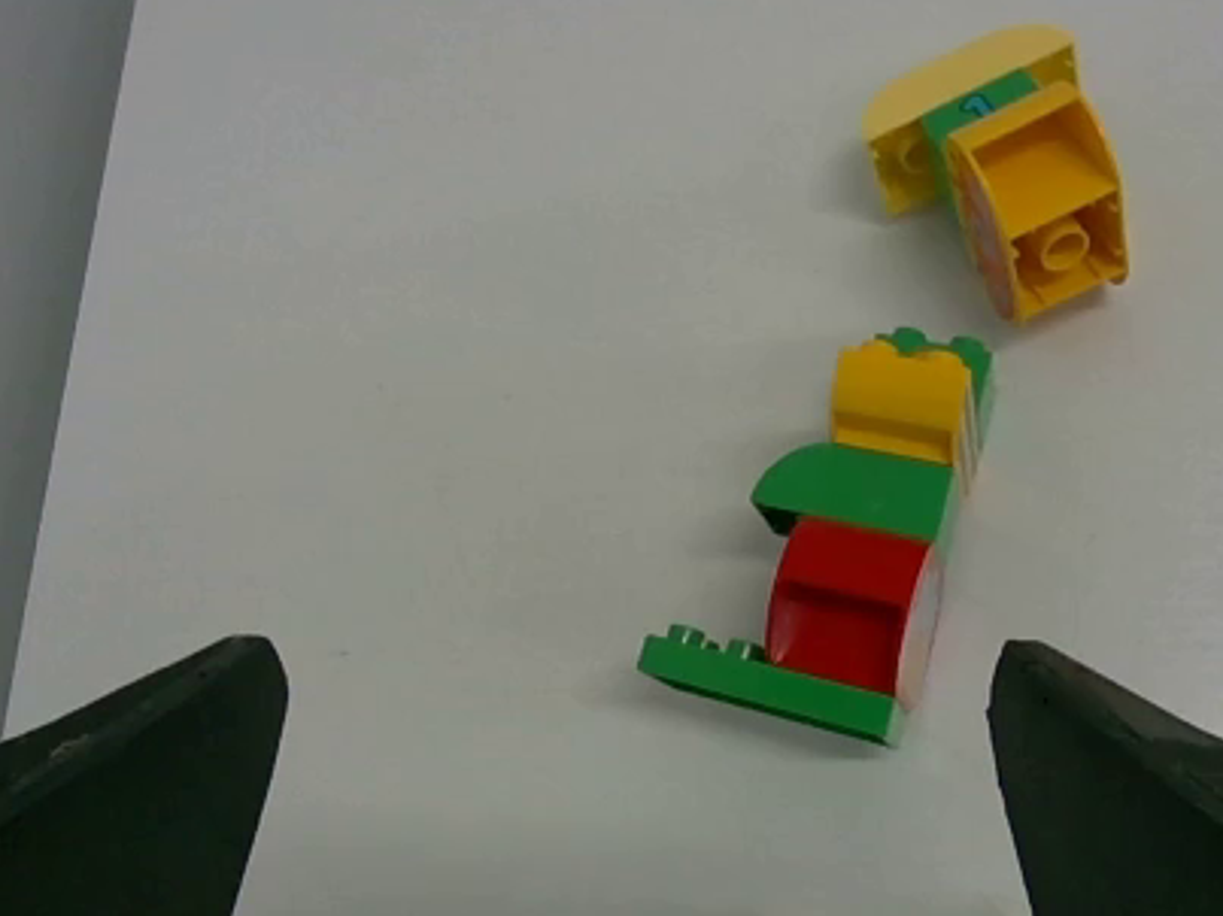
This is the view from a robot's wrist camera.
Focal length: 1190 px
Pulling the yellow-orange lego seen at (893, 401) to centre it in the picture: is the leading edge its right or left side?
left
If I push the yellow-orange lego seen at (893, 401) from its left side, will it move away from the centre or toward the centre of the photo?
away from the centre
